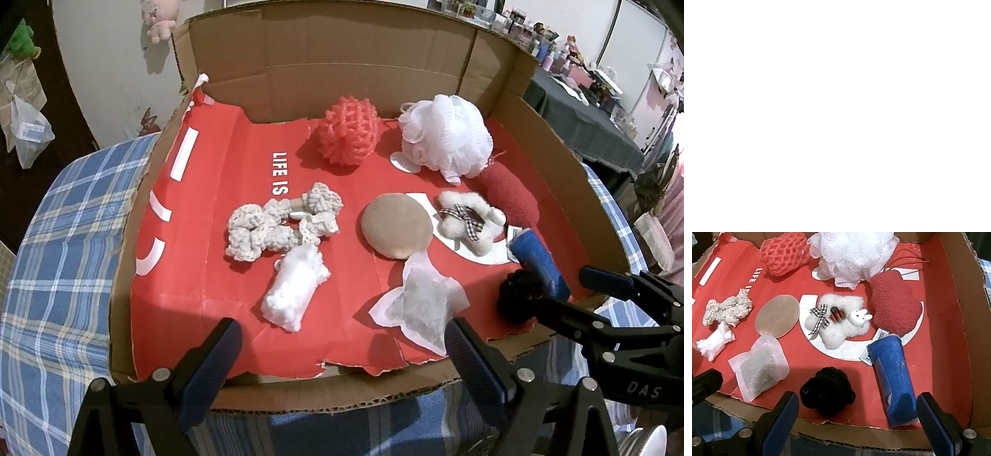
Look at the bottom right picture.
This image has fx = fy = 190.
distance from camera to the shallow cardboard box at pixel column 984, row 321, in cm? approximately 10.6 centimeters
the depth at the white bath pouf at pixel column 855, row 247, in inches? approximately 6.8 inches
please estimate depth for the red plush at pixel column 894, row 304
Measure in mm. approximately 163 millimeters
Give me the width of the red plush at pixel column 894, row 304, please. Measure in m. approximately 0.045 meters
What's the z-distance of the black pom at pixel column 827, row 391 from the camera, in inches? approximately 5.3 inches
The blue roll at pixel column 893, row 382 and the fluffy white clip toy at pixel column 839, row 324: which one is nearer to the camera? the blue roll
